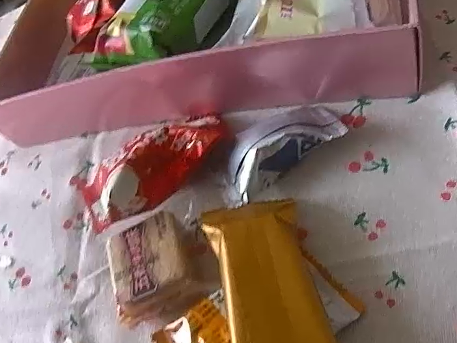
If the cracker pack were pushed a little toward the left edge of the frame, would it get farther from the centre?
Yes.
Would nudging the red packet at [153, 170] rightward in the camera's view give it more room from the gold bar wrapper?
No.
If the gold bar wrapper rolls and bumps the red packet at [153, 170], does the red packet at [153, 170] get pushed right or left as the camera sees it?
Left.
If the cracker pack were pushed to the right in the image, would it end up nearer the photo's centre?
Yes.
